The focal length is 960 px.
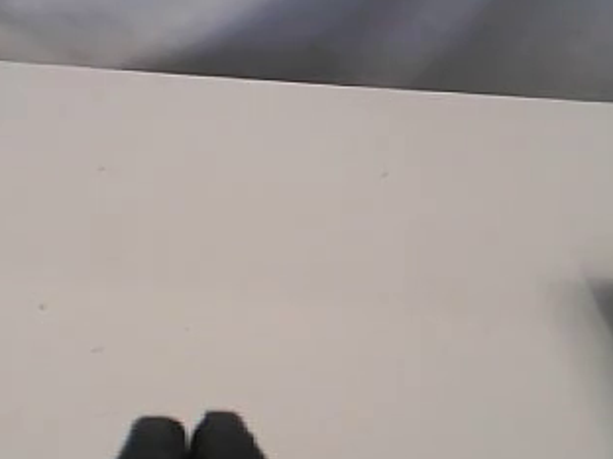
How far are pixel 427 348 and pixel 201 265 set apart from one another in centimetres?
11.6

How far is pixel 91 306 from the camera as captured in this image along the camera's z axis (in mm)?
433

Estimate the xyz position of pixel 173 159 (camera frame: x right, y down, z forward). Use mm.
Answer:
(-78, -41, 565)

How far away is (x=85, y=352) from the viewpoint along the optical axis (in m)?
0.406

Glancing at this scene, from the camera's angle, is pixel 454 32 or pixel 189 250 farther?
pixel 454 32

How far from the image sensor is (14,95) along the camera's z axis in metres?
0.619

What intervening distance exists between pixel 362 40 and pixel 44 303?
1.731 ft

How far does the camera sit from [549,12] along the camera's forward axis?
887 mm

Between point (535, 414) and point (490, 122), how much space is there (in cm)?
28.4

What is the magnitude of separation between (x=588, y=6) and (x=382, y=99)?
306mm

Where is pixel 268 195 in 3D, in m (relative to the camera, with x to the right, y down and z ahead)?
(-0.021, -0.019, 0.540)

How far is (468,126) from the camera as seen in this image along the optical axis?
641mm

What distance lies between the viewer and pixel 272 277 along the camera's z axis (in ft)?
1.547

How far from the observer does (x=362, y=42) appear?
2.919 feet

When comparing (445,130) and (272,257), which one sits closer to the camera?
(272,257)

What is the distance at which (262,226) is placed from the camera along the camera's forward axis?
0.511 meters

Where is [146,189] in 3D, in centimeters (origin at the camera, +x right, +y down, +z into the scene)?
(-8.8, -2.3, 53.0)

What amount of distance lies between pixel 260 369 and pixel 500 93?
58.2cm

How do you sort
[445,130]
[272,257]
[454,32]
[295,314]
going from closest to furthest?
[295,314], [272,257], [445,130], [454,32]

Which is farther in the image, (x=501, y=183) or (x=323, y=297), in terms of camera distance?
(x=501, y=183)

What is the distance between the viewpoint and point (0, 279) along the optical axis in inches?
17.49

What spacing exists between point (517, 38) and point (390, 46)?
0.111m

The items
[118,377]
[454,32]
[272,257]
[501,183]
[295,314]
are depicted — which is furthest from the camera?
[454,32]
